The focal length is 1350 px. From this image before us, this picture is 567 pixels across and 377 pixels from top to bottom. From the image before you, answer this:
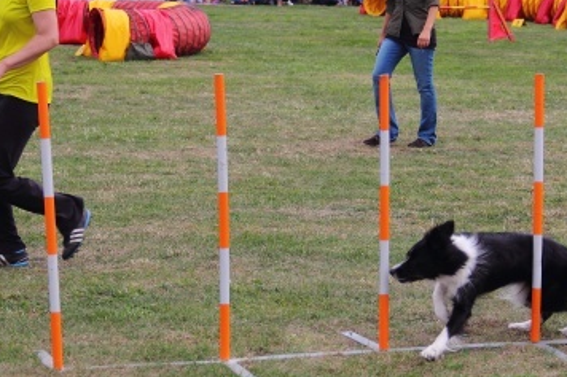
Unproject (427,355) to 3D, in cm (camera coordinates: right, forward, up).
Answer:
(64, 598, -74)

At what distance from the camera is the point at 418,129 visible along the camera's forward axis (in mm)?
12864

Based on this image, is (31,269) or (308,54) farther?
(308,54)

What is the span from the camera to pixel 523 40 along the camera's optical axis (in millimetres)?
21622

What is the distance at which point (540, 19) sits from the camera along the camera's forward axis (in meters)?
24.6

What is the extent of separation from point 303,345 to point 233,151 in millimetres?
5599

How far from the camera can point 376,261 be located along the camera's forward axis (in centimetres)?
789

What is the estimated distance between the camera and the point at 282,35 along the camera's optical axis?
2180 cm

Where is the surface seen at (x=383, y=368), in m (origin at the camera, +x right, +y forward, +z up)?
(0.43, 5.89, -0.79)

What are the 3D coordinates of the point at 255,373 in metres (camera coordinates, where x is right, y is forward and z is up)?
(-0.12, 5.80, -0.79)

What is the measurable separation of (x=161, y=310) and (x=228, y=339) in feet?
3.17

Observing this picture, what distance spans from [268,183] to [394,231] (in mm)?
1881

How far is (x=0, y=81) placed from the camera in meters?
7.25

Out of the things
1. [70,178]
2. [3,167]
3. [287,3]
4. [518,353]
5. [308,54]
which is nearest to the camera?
[518,353]

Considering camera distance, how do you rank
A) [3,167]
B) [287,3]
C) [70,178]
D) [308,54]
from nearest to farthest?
[3,167], [70,178], [308,54], [287,3]

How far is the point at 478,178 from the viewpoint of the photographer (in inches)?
411

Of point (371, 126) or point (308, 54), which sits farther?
point (308, 54)

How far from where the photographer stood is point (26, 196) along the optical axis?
7463 mm

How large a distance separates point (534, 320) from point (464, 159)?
506cm

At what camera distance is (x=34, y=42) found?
23.1ft

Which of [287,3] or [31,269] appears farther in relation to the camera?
[287,3]

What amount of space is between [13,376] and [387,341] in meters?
1.68

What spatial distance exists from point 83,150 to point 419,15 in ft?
10.1
